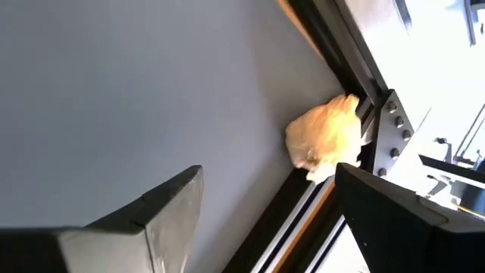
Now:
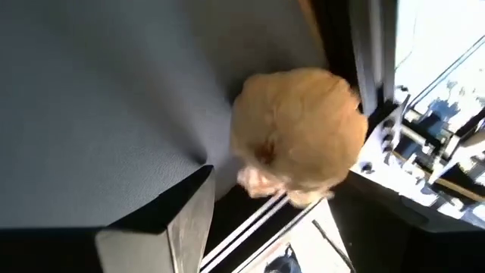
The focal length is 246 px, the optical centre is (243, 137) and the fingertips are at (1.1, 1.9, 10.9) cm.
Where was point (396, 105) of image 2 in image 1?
[391, 89]
